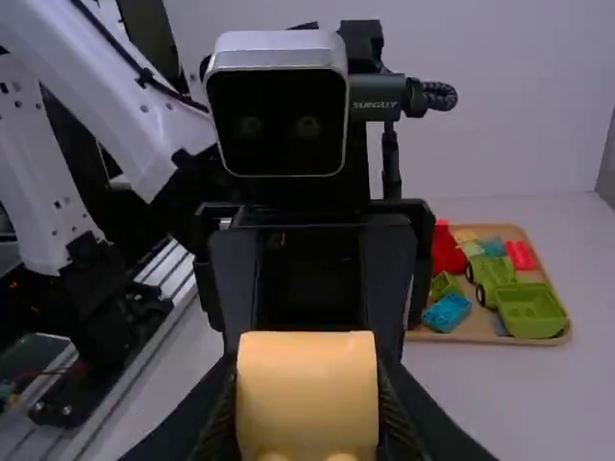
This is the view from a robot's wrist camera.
**Looking at the picture, what's the actual width of the blue brick at [443, 317]? I need it in cm. Leave out the unit.**
3.4

**How far is the blue brick at [443, 317] from where the picture was taken? I need it in cm. Leave out the unit.**
46.7

**Compare the depth of the pale yellow block at [306, 384] and the shallow tan tray; which is closer to the camera?**
pale yellow block

**Give me the direct distance from the shallow tan tray at [477, 328] to the pale yellow block at [306, 384]. I need it in cm. Leave out the unit.**
44.6

